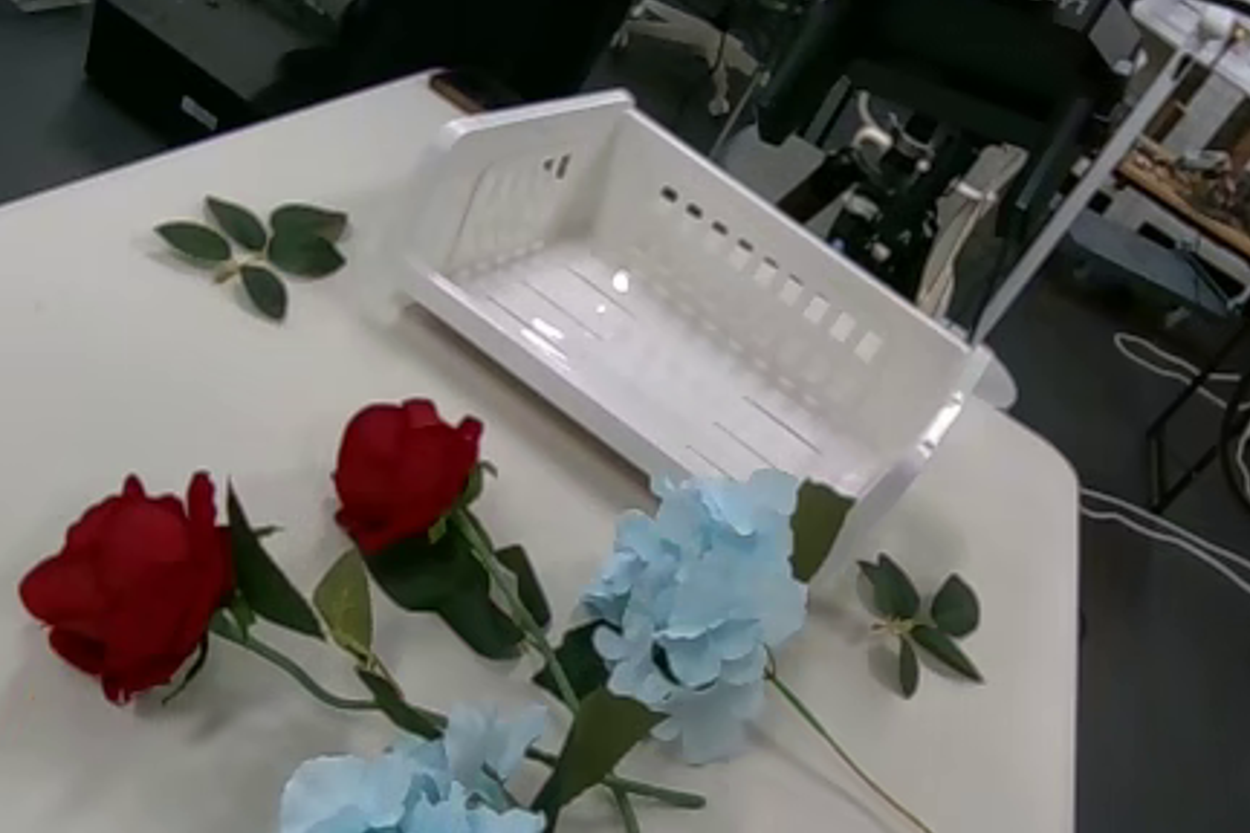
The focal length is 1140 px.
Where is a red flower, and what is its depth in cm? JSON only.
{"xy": [131, 588], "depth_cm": 42.9}
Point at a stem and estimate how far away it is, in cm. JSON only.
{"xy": [791, 704], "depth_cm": 64.5}
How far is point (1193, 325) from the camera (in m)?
4.282
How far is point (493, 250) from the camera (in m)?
0.835
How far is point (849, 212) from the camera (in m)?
1.320
